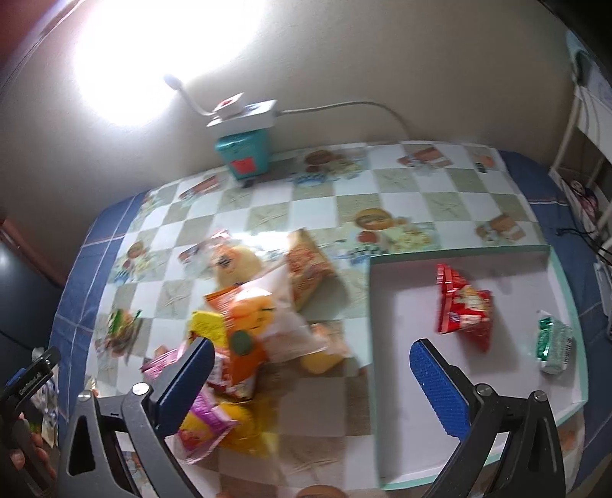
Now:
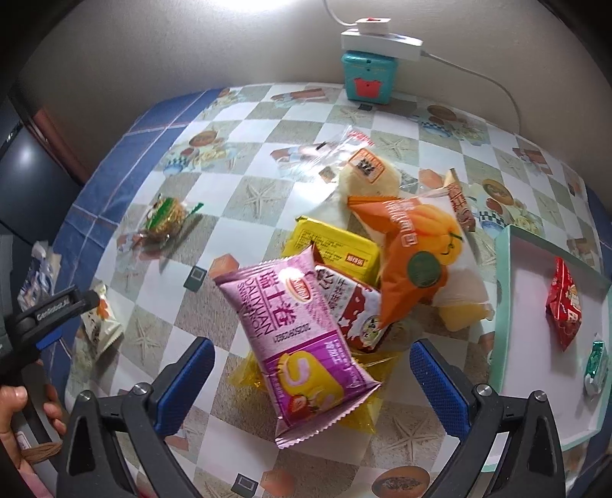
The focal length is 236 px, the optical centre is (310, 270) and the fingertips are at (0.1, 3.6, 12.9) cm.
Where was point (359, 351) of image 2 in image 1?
[239, 401]
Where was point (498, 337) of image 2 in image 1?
[371, 368]
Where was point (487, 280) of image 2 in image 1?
[358, 316]
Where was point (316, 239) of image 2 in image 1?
[205, 326]
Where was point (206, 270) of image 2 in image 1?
[152, 359]
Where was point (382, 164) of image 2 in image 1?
[238, 252]
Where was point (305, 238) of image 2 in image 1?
[198, 327]
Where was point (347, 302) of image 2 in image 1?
[221, 369]
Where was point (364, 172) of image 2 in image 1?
[224, 265]
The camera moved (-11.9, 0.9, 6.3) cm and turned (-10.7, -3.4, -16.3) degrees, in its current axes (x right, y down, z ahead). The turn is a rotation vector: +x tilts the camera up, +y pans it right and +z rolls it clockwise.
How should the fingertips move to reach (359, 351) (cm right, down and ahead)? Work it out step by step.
In image 1: (239, 401)
Lens distortion: too large to triangulate
Estimated depth ≈ 15.7 cm
Right of the camera ≈ 3.5 cm
Down from the camera ≈ 5.7 cm
Offset = (right, down, depth) − fingertips = (3.5, 5.7, 15.7) − (0.1, 3.6, 12.9) = (3.4, 2.1, 2.8) cm
Between the fingers? no
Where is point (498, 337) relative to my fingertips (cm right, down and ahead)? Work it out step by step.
In image 1: (371, 368)
Lens distortion: too large to triangulate
Estimated depth ≈ 15.4 cm
Right of the camera ≈ 16.9 cm
Down from the camera ≈ 6.0 cm
Offset = (right, down, depth) − fingertips = (16.9, 6.0, 15.4) − (0.1, 3.6, 12.9) = (16.8, 2.4, 2.5) cm
Between the fingers? no
